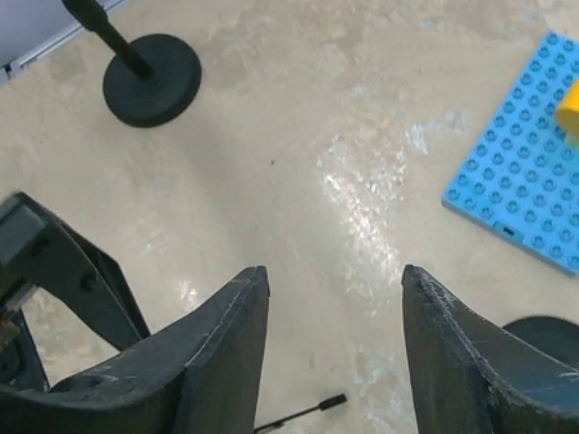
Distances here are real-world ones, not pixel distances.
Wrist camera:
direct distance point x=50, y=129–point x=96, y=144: 6 centimetres.
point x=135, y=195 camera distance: 58 centimetres.
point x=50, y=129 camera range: 64 centimetres.
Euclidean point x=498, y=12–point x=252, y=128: 27 centimetres.
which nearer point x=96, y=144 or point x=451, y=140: Point x=451, y=140.
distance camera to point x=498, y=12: 53 centimetres.
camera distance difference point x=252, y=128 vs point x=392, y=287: 9 centimetres.
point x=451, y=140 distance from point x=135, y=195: 32 centimetres.
